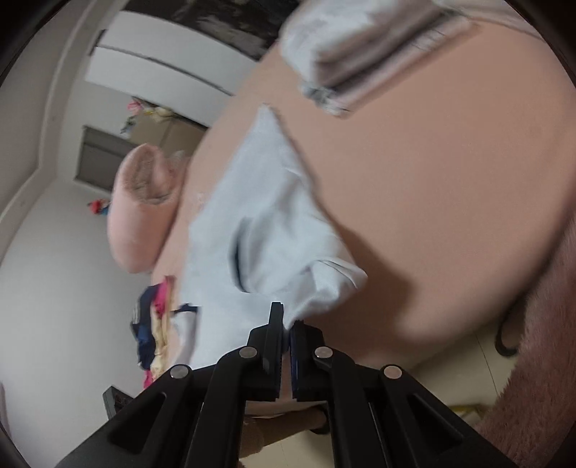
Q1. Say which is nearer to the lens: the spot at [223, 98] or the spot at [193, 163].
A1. spot at [193, 163]

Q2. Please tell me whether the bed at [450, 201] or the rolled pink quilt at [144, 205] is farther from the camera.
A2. rolled pink quilt

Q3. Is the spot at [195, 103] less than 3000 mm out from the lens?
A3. Yes.

